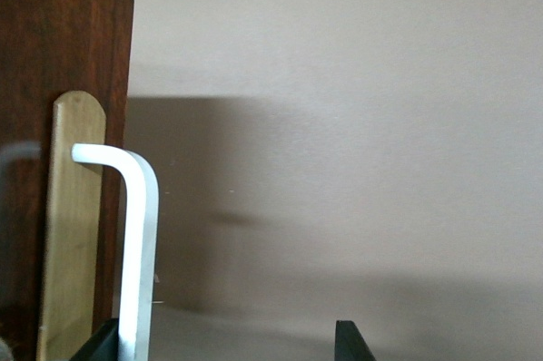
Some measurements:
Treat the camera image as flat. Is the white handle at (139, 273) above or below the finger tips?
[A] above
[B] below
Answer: A
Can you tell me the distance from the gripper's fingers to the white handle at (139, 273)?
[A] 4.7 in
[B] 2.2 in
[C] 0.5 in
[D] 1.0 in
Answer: B
